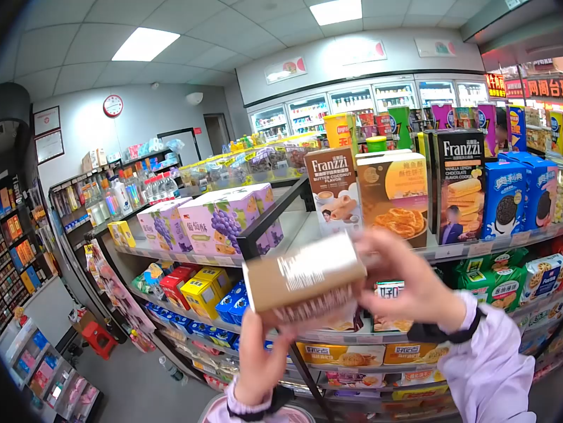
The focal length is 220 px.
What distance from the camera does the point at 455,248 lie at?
0.910 feet

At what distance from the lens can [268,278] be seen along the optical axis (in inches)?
6.24

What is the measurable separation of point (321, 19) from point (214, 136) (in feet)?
9.188

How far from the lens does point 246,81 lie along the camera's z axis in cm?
316.8

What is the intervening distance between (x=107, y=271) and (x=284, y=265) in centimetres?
93.1

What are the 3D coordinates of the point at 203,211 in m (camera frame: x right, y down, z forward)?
(-0.167, 0.000, 0.443)

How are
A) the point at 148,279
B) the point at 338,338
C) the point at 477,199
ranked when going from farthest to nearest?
the point at 148,279 > the point at 338,338 > the point at 477,199

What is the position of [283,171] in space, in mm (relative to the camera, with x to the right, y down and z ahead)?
(6, -163, 872)

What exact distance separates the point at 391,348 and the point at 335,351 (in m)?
0.140

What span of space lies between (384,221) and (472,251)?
18.6 centimetres

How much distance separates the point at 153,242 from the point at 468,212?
0.789 m

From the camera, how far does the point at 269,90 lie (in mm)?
3051

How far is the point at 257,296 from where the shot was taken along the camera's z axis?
0.153 m

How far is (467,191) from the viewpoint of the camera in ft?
0.804

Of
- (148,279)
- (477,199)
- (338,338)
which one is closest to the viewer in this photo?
(477,199)

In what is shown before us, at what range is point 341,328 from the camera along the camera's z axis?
15.46 inches

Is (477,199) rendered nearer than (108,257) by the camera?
Yes

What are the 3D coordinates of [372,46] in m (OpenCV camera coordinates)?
(1.246, -2.341, 2.202)

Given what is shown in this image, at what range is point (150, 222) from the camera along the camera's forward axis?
559 millimetres

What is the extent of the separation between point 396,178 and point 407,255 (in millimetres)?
161

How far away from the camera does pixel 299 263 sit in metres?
0.158

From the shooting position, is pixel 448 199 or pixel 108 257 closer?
pixel 448 199

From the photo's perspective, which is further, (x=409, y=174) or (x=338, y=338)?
(x=338, y=338)
